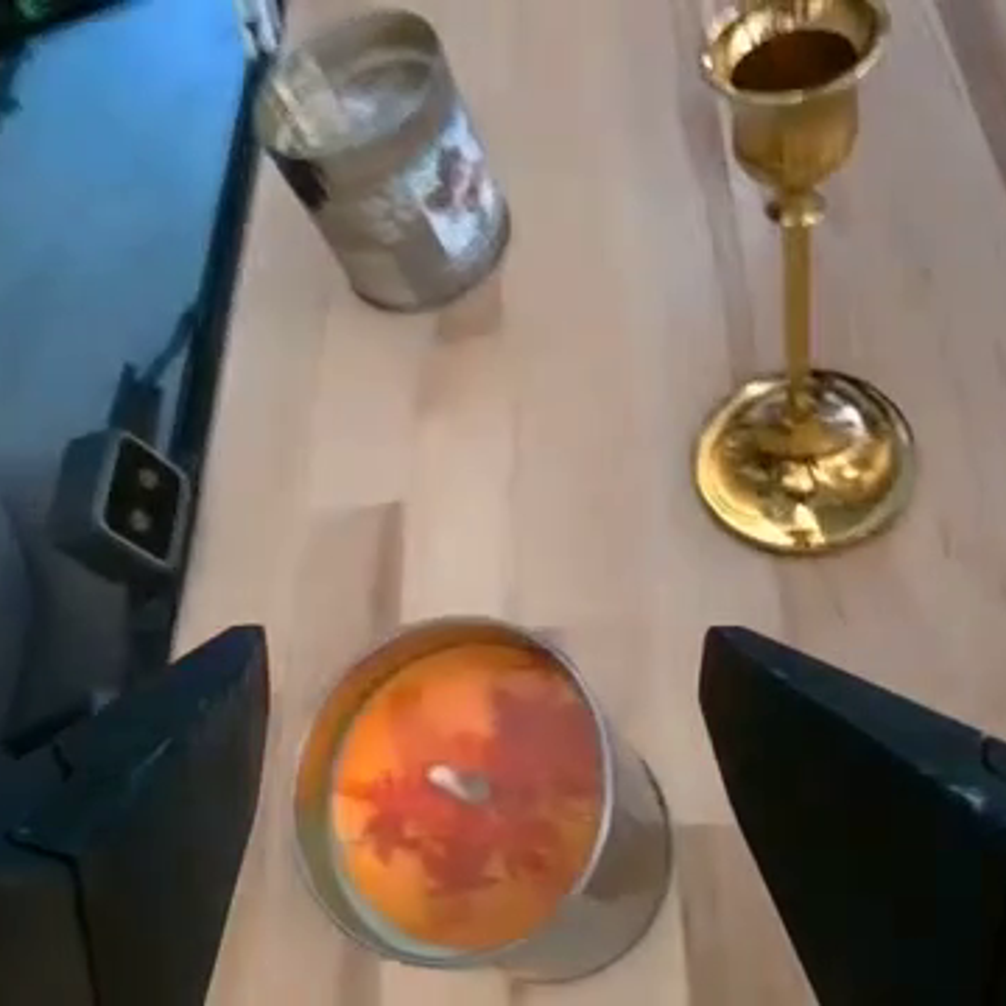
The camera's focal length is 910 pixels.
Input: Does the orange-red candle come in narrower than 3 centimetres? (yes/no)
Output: No.
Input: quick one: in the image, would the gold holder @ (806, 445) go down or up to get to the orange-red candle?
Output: down
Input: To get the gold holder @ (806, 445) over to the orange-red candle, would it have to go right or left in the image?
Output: left
